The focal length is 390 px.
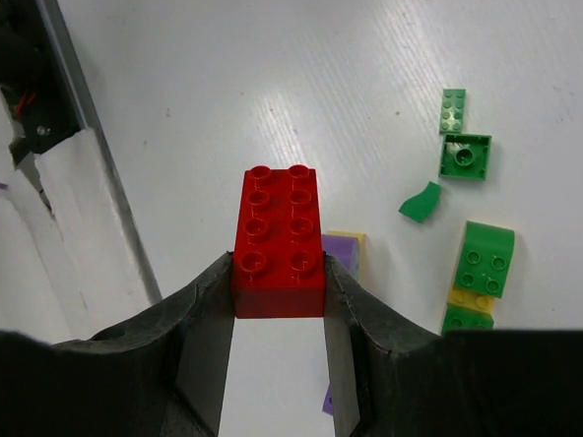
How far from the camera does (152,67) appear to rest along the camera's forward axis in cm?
39.1

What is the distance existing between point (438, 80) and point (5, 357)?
0.319 metres

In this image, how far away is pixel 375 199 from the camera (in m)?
0.317

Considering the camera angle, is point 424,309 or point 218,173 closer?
point 424,309

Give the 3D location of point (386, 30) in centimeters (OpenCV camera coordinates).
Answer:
(7.7, -15.3, 30.8)

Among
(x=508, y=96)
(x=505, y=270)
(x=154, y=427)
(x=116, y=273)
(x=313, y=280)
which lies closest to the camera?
(x=154, y=427)

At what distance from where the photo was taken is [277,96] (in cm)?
34.4

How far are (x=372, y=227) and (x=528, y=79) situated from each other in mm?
157

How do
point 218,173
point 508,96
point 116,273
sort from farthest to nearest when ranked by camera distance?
point 116,273
point 218,173
point 508,96

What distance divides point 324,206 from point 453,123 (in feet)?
0.394

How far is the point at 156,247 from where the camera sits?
39.8 centimetres

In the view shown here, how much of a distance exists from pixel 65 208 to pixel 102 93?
0.135m

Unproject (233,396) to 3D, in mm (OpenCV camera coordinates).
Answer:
(-55, 171, 372)

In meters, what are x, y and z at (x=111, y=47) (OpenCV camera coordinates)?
(-0.193, -0.183, 0.409)

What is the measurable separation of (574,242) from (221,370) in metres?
0.271

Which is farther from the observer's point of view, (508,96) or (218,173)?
(218,173)

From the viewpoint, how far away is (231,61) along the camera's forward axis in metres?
0.359

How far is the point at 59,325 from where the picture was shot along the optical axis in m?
0.463

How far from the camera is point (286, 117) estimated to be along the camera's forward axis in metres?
0.342

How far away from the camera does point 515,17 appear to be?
0.905 feet

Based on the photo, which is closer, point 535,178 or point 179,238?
point 535,178

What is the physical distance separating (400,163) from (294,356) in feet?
0.630

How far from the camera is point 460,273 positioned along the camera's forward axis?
269 millimetres
